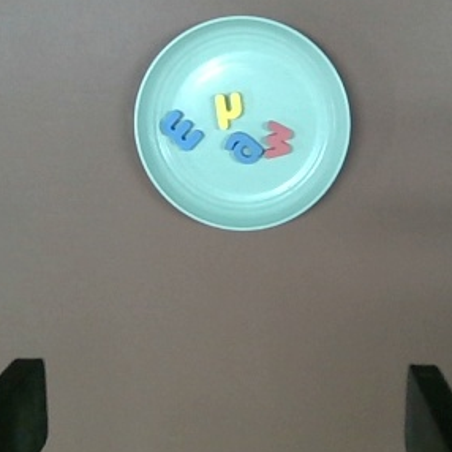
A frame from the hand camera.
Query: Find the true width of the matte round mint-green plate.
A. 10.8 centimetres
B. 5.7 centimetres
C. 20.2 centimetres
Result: C
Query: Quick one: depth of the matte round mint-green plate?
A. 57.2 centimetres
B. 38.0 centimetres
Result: A
